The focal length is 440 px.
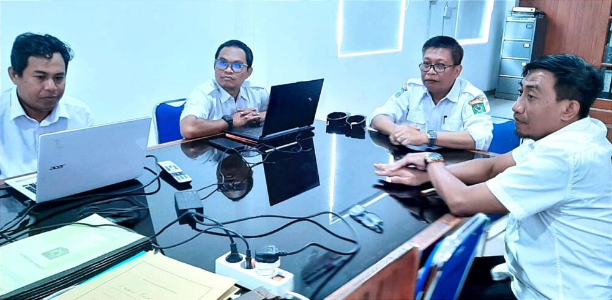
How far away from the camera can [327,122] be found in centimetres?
231

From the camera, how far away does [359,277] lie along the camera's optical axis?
0.83 meters

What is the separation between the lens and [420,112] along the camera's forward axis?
2309 mm

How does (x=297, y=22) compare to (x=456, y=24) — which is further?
(x=456, y=24)

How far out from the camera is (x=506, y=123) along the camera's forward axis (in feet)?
7.04

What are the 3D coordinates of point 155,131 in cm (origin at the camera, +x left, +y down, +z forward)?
(79, -10, 233)

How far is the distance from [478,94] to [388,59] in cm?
274

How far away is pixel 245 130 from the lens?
198 cm

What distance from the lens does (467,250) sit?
32.0 inches

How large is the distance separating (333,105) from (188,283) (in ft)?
11.6

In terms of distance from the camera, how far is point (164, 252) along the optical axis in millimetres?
952

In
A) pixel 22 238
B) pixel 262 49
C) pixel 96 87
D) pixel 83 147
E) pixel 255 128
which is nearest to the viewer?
pixel 22 238

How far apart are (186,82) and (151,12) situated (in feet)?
1.70

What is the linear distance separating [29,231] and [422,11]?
4.78 metres

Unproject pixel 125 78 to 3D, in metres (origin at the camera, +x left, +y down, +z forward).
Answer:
(1.12, -0.44, 2.75)

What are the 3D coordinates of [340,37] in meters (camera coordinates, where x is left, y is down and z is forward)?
(-0.33, -1.07, 4.18)

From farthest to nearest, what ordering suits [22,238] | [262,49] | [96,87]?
1. [262,49]
2. [96,87]
3. [22,238]

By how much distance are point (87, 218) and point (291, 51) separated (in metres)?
2.86

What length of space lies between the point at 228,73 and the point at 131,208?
1206 millimetres

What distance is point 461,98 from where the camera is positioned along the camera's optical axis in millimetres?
2189

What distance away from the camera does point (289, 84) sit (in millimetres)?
1766

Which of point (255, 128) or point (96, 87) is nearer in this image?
point (255, 128)

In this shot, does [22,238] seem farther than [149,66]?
No
